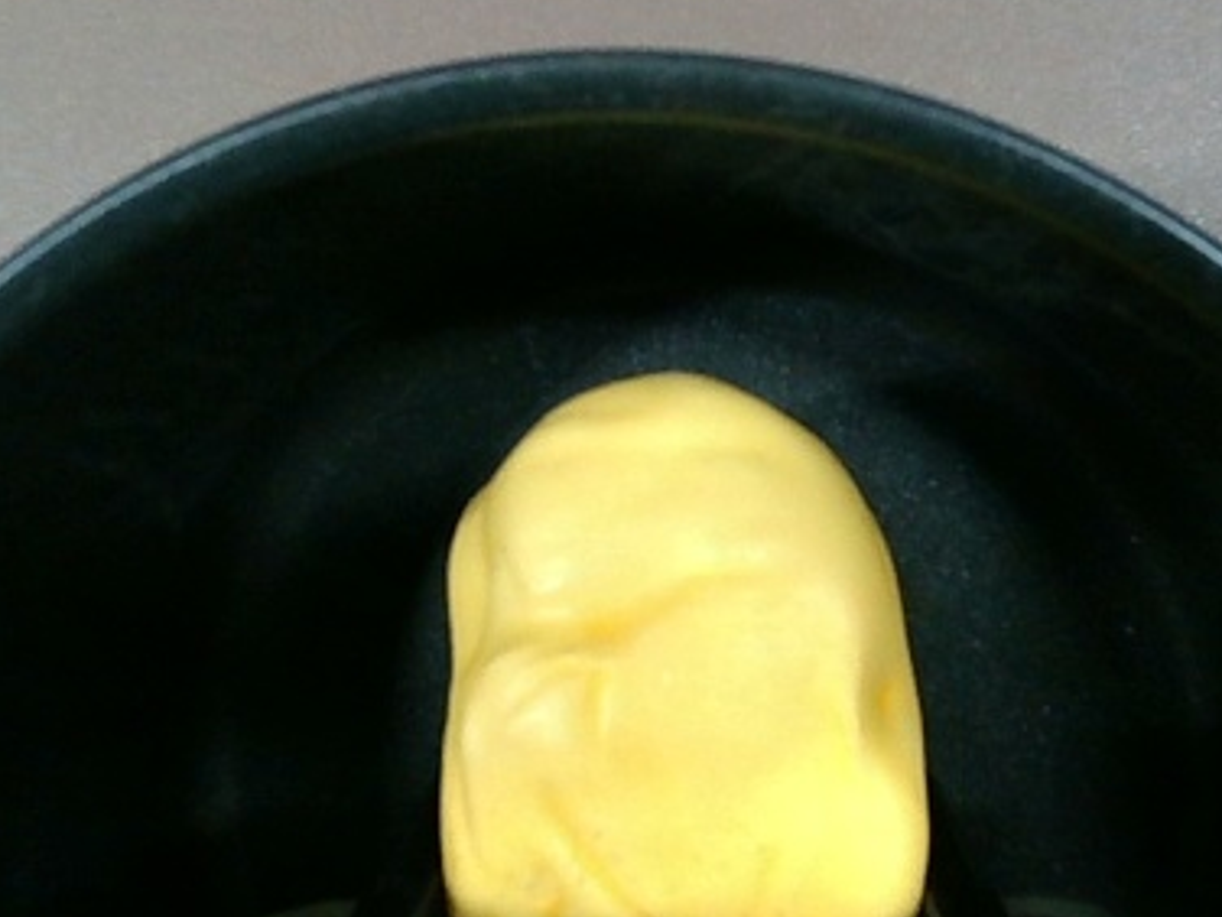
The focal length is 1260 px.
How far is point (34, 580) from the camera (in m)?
0.141
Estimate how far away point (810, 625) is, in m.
0.120
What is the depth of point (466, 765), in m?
0.117
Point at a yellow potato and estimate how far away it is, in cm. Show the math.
Position in the image: (677, 772)
Edges: (443, 760), (924, 760)
Size in the image = 924 - 443 = 481 px
True size ≈ 4.6 cm
Depth = focal length * true size / size in the image = 1260 * 4.6 / 481 = 12.0 cm
